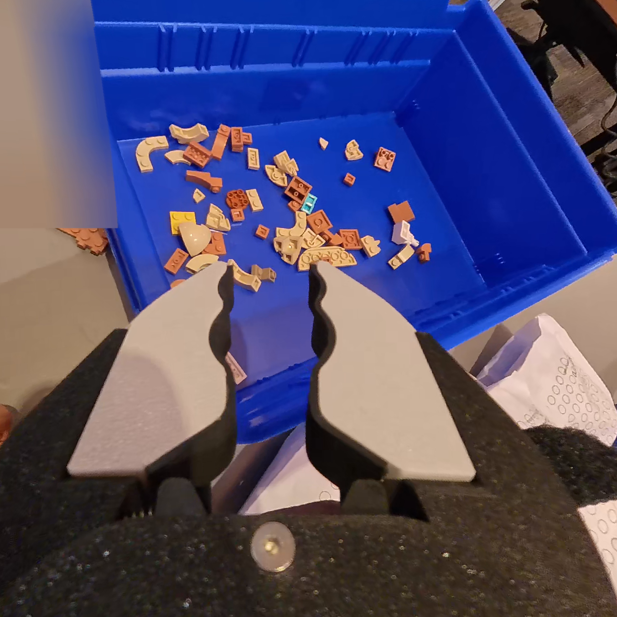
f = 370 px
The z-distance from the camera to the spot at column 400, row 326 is 99 mm.
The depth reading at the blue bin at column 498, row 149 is 297 mm.
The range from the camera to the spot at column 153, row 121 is 231 mm.
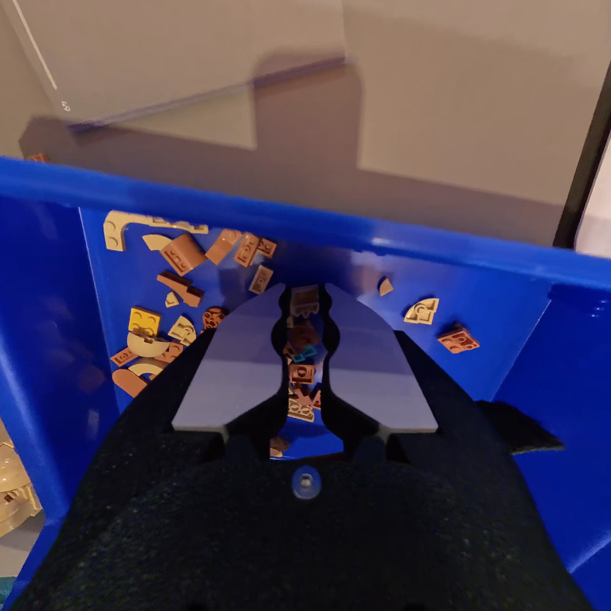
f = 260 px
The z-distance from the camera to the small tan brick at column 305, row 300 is 143 mm.
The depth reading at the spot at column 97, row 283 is 145 mm.
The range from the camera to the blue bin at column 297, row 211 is 56 mm.
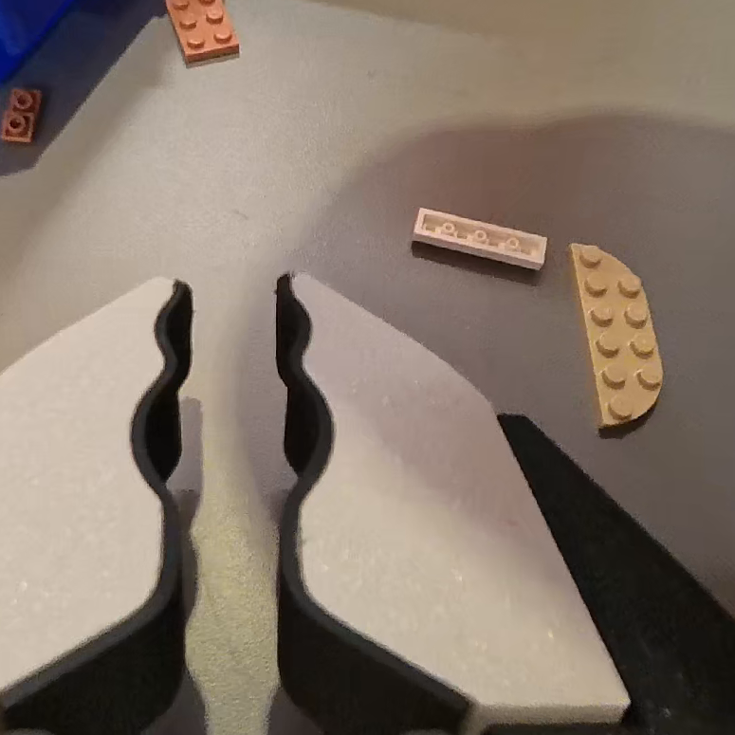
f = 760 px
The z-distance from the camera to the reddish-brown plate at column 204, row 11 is 216 mm.
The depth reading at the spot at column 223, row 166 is 198 mm.
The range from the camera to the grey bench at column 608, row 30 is 242 mm.
